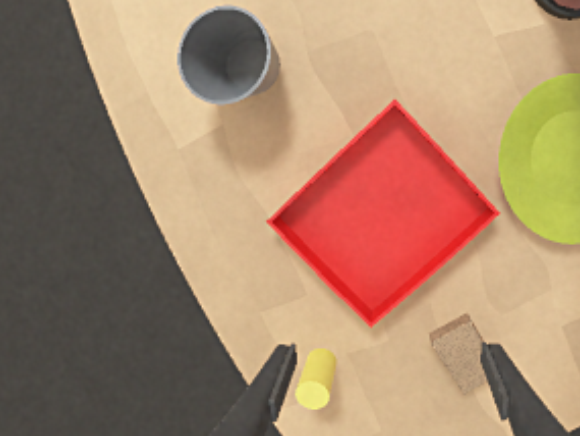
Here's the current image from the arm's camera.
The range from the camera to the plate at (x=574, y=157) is 43.3 centimeters.
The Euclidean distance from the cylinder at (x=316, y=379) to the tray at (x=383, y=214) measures 17.9 centimeters.
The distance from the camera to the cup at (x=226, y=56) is 48.2 centimeters.
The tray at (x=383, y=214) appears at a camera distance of 48.6 centimeters.
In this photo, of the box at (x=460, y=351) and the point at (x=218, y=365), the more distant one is the point at (x=218, y=365).
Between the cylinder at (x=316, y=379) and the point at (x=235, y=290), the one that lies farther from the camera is the point at (x=235, y=290).
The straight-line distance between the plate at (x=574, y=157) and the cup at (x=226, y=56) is 37.7 centimeters.
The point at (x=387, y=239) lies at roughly 49.0 centimeters from the camera.
